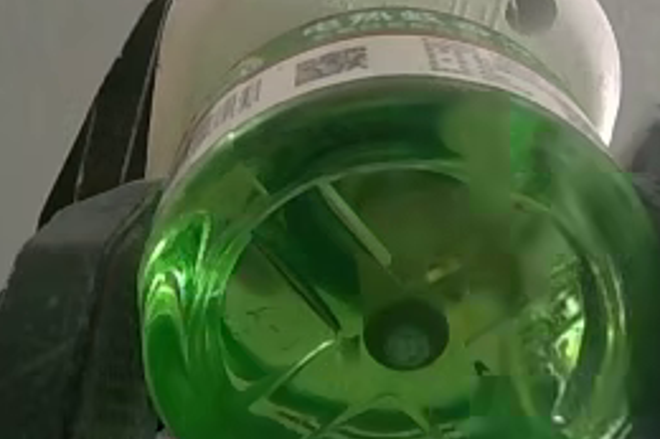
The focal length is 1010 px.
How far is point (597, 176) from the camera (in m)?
0.08
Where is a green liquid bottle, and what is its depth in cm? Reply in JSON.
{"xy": [394, 285], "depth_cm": 8.2}
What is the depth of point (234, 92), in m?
0.09
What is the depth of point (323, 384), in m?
0.09
